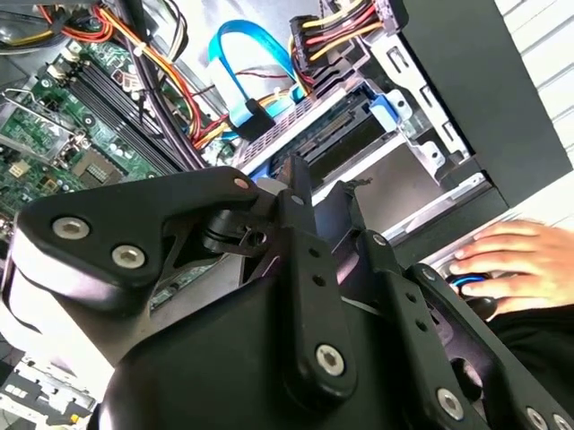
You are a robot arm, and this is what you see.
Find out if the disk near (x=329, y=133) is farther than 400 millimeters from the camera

no

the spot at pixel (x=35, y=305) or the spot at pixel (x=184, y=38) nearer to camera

spot at pixel (x=35, y=305)

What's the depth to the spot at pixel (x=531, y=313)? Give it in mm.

711

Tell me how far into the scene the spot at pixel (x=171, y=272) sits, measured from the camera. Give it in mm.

99

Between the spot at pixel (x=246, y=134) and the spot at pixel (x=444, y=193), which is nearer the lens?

spot at pixel (x=246, y=134)

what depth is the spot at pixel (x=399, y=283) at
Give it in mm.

98

